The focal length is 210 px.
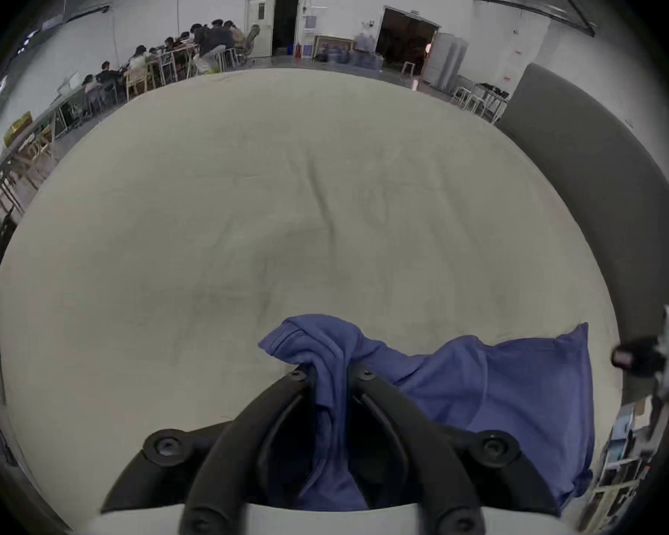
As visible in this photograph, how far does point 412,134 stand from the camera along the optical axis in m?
0.39

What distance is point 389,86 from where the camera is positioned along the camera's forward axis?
652 millimetres

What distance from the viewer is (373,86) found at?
604mm

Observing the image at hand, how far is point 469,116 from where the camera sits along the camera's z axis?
70.6cm

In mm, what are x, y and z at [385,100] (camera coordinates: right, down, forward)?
(159, -514, 512)

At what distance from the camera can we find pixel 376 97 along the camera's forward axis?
0.51 m

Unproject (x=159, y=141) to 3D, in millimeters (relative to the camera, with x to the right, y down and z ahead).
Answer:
(-339, -249, 273)

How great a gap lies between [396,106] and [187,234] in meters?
0.64

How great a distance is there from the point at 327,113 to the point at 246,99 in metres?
0.22

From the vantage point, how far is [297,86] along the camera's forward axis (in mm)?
473

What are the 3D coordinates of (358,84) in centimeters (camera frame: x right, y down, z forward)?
(9.3, -66.3, 58.3)

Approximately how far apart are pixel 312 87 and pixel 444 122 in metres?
0.42

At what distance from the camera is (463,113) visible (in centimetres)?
70.3

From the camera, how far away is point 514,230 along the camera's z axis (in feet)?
0.99

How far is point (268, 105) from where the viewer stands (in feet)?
1.22
